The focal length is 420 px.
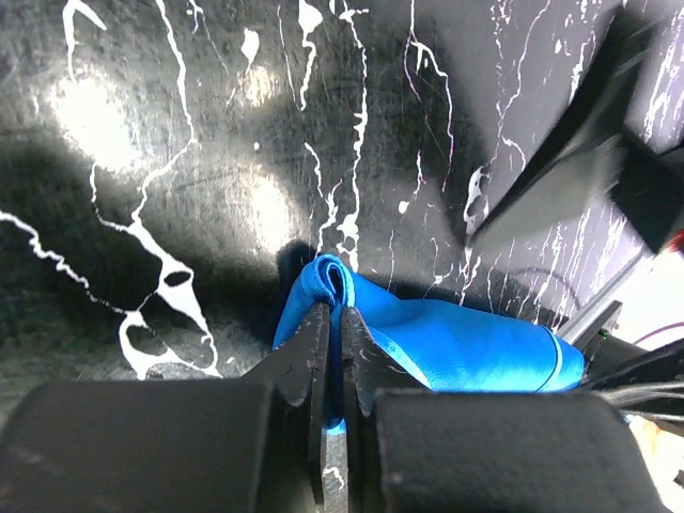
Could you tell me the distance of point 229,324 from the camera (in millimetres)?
135

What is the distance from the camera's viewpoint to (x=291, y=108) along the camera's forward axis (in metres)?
0.123

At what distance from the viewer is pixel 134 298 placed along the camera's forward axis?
111 millimetres

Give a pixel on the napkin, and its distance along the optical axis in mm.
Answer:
(470,344), 191 mm

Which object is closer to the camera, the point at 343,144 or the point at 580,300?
the point at 343,144

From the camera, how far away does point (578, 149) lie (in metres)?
0.179

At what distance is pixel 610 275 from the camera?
1.647 feet

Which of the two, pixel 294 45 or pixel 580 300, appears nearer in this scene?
pixel 294 45

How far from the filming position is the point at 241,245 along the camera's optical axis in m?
0.128

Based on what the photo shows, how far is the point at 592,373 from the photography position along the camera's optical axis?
0.481 metres

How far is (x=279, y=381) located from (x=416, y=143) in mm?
120

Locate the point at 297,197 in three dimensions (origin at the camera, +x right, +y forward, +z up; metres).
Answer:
(-0.015, 0.137, 0.021)

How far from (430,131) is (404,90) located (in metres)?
0.025

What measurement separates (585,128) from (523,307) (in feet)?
0.591

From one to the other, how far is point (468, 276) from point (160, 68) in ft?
0.628

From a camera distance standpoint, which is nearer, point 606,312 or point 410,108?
point 410,108

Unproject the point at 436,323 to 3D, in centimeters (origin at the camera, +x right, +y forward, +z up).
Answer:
(4.0, 18.1, -2.7)

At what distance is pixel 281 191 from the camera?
0.131 m
